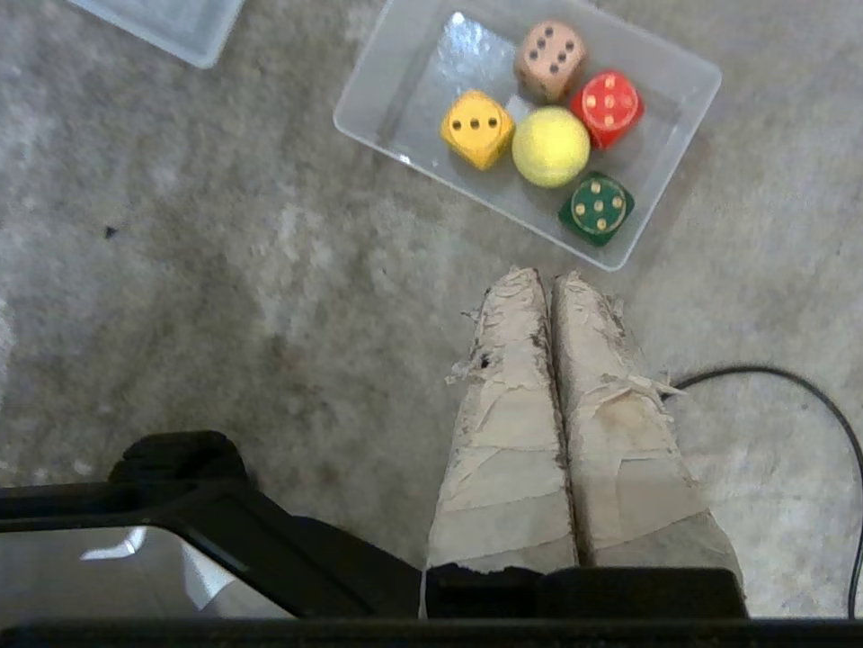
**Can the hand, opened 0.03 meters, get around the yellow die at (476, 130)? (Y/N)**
N.

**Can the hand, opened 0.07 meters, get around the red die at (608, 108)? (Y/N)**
Y.

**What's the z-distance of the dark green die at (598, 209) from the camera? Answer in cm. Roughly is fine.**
47

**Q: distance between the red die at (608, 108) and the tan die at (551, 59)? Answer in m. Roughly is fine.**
0.06

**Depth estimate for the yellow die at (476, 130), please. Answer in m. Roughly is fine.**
0.48

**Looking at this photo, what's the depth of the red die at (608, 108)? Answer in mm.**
469

